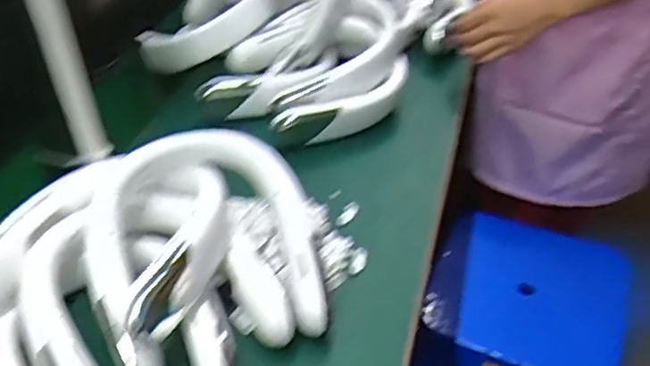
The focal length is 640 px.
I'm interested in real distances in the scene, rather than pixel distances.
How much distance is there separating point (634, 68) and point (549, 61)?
0.110 metres

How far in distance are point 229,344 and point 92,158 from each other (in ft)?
0.834

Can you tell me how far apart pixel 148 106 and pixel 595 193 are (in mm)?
726

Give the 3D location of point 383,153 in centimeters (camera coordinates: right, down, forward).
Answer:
(7.5, -3.9, 82.2)

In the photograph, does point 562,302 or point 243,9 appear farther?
point 562,302

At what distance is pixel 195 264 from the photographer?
50.4cm

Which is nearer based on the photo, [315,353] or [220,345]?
[220,345]

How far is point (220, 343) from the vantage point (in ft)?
1.625

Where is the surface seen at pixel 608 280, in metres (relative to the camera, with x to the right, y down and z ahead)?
(0.480, 0.166, 1.081)

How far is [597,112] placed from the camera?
3.096 ft

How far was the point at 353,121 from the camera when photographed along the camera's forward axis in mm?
790

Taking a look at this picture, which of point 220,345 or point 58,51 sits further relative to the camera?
point 58,51

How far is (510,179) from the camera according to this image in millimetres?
1077

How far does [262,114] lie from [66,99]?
271 millimetres

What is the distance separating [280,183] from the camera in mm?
574

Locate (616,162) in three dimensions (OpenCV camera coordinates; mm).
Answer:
(454, -33, 993)

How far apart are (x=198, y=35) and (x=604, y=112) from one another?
1.955 feet

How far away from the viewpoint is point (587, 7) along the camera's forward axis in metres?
0.844

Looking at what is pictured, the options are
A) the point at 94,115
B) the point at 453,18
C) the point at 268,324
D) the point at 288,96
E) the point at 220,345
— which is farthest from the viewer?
the point at 453,18

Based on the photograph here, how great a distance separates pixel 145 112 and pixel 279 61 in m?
0.239

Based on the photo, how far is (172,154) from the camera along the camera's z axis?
60.1 centimetres

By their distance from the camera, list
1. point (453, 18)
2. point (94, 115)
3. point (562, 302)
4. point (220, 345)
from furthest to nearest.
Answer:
point (562, 302) → point (453, 18) → point (94, 115) → point (220, 345)

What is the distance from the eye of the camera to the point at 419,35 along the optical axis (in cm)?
97.1
